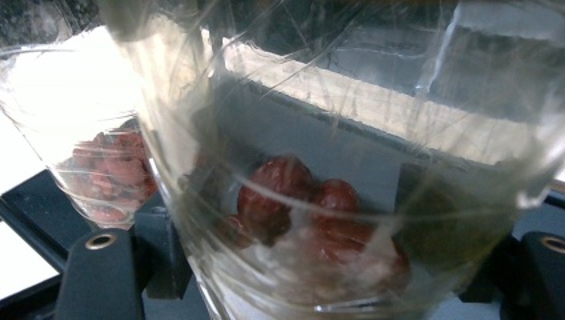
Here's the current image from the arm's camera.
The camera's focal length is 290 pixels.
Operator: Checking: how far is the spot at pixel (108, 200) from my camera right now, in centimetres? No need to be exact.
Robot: Roughly 11 cm
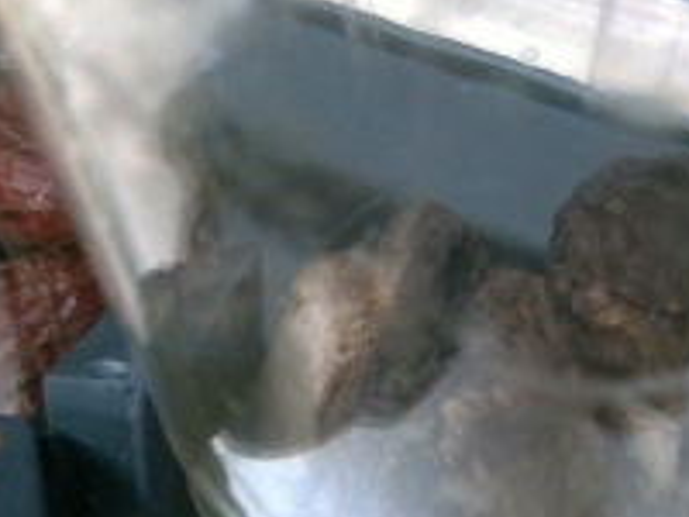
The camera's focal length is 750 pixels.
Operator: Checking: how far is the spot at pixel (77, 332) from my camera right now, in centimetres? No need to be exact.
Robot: Roughly 10 cm
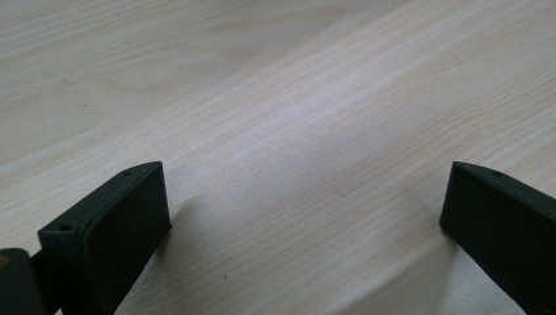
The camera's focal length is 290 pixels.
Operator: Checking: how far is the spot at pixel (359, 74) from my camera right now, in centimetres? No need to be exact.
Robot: Roughly 13 cm
